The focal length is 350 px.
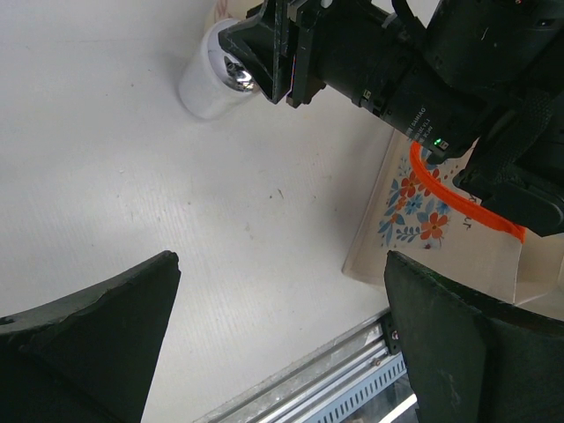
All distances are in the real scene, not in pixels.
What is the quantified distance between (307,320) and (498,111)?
378 mm

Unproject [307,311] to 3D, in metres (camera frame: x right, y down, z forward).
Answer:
(0.037, 0.139, 0.496)

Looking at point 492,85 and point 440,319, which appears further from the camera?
point 492,85

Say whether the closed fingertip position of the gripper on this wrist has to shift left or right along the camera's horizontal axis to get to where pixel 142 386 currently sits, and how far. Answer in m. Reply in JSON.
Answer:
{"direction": "left", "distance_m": 0.047}

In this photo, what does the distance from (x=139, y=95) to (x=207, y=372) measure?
1.099 ft

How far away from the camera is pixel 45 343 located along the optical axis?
0.07 m

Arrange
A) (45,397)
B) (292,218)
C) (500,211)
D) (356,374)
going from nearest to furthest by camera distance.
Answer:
(45,397)
(500,211)
(292,218)
(356,374)

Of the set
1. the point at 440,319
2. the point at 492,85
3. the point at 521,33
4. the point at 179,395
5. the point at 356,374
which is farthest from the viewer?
the point at 356,374

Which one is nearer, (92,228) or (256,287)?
(92,228)

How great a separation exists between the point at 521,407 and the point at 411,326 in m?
0.05

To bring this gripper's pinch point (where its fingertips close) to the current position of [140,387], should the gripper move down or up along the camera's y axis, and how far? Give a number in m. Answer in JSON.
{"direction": "down", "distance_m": 0.039}

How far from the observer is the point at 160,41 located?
39.7 centimetres

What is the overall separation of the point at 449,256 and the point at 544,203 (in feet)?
0.78

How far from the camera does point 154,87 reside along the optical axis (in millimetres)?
393

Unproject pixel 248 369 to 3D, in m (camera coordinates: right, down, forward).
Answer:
(-0.044, 0.202, 0.448)

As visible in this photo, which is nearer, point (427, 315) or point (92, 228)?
point (427, 315)

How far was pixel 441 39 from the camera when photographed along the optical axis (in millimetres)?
169

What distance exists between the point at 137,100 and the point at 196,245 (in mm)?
177

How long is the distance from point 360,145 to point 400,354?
1.189ft

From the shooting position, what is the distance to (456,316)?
83 mm

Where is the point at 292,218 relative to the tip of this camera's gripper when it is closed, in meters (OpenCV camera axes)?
(0.013, -0.014, 0.334)

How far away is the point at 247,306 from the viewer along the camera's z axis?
0.45m

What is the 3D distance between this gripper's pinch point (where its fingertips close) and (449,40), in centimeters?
13.2

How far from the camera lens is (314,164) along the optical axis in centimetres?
50.5

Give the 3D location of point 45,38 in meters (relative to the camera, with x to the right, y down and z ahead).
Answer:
(-0.237, -0.176, 0.341)

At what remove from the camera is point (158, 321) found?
12.7 cm

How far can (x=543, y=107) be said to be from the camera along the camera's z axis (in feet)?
0.57
